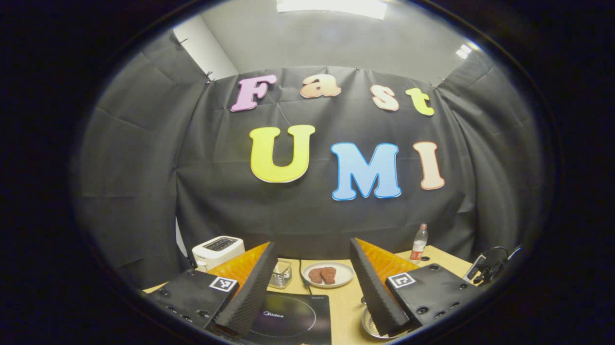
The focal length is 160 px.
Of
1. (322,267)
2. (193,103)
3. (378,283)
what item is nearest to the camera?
(378,283)

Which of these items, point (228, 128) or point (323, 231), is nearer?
point (323, 231)

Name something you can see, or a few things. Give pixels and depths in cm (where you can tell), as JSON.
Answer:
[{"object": "plate", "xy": [329, 274], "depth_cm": 51.3}, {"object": "cooktop", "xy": [293, 318]}]

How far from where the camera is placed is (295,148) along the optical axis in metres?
0.79

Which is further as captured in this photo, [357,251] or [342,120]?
[342,120]

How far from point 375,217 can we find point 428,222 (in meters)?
0.37

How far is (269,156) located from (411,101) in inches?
42.84

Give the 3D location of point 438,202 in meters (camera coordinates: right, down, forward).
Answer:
(0.788, 0.204, 0.673)

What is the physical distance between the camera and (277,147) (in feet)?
2.65

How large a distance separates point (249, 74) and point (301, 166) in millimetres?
980

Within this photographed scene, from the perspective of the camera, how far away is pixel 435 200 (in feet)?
2.23

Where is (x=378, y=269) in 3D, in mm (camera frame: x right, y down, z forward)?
(50, 77, 80)

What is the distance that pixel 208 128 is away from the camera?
2.713ft

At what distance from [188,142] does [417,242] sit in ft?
4.68

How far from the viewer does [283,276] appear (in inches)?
17.12

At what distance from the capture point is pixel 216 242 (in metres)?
0.49

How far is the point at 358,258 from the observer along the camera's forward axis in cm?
10.6

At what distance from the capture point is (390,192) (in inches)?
28.72
